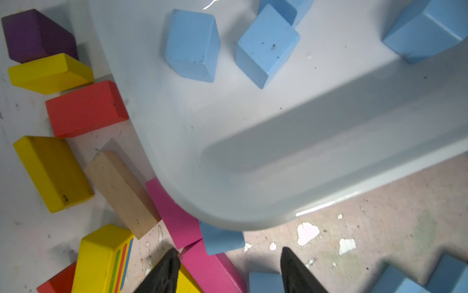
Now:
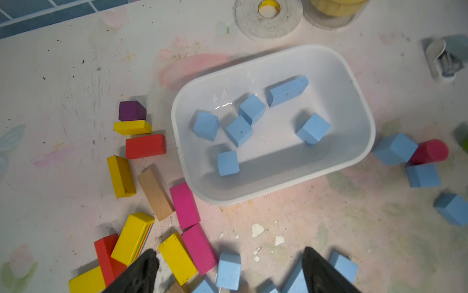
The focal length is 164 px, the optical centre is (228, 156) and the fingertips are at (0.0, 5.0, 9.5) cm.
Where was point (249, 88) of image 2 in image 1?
out of view
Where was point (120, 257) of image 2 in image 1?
out of view
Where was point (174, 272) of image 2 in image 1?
out of view
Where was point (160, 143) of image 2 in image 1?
[110, 101]
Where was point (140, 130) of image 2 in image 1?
[68, 79]
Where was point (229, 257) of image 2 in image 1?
[263, 277]
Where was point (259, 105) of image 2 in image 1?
out of view
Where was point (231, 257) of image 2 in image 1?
[266, 277]
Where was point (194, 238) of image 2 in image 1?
[202, 260]
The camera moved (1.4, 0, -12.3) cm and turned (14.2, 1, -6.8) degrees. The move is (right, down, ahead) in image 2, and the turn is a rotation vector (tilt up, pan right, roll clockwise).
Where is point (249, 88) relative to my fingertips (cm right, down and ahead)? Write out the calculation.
Match in image 1: out of view, so can't triangulate
Estimated depth ≈ 26.7 cm
Right of the camera ≈ 3.3 cm
Down from the camera ≈ -10.4 cm
From the fingertips = (right, down, depth) - fingertips = (3.3, -10.4, 26.7) - (0.0, 5.0, 9.5) = (3.3, -15.4, 17.2) cm
Is that point where the fingertips would close? no
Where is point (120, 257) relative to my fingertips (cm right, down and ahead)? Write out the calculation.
Match in image 1: out of view, so can't triangulate
Estimated depth ≈ 22.4 cm
Right of the camera ≈ -14.8 cm
Down from the camera ≈ 12.8 cm
From the fingertips = (right, down, depth) - fingertips = (-14.8, 12.8, 22.4) - (0.0, 5.0, 9.5) = (-14.8, 7.8, 12.9) cm
Is that point where the fingertips would close? no
